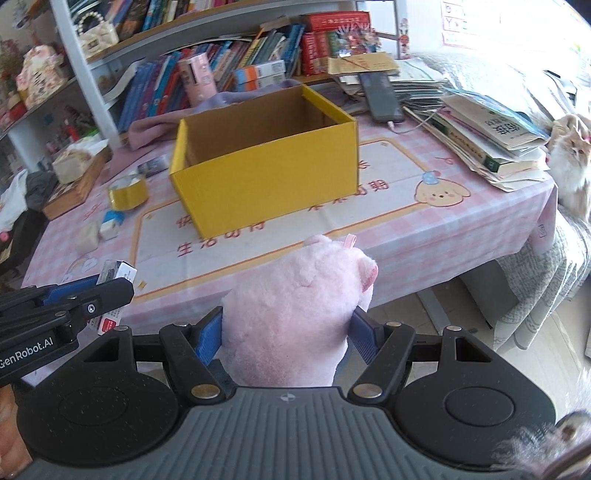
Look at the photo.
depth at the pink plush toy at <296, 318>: 11.5 centimetres.
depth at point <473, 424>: 3.8 centimetres.
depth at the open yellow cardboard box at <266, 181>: 34.2 centimetres.
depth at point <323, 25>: 66.2 centimetres.
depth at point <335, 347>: 11.9 centimetres.
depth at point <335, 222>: 36.9 centimetres.
